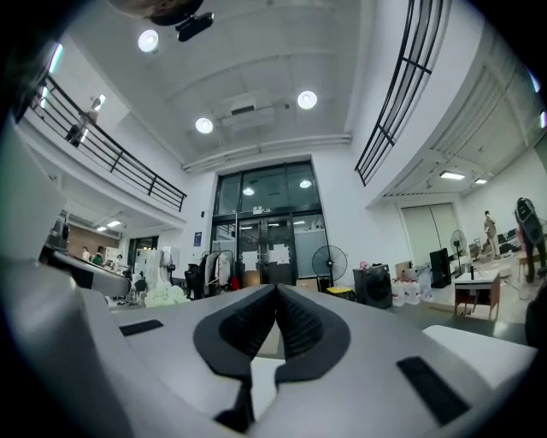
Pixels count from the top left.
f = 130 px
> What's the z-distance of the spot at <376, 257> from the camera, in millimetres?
3054 millimetres.
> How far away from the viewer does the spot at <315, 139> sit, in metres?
4.149 metres.
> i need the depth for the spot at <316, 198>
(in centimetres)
425.6 centimetres.
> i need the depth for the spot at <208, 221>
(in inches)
164.7 inches.
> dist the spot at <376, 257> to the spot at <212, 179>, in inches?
244.7 inches.
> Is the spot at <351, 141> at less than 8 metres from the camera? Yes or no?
Yes.
